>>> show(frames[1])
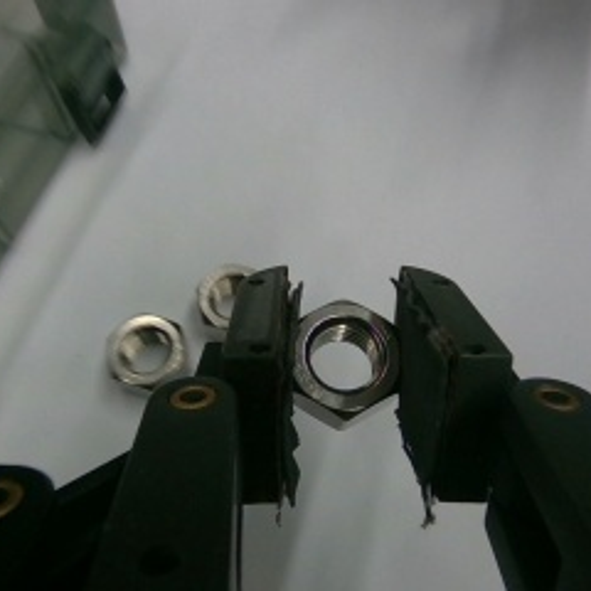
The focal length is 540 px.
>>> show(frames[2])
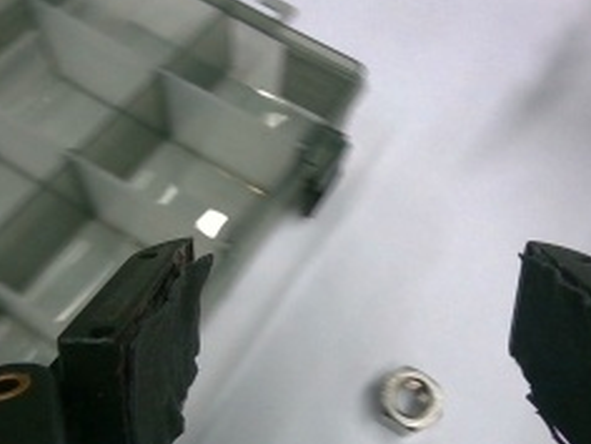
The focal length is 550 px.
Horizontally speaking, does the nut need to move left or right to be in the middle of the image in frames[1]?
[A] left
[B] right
[B] right
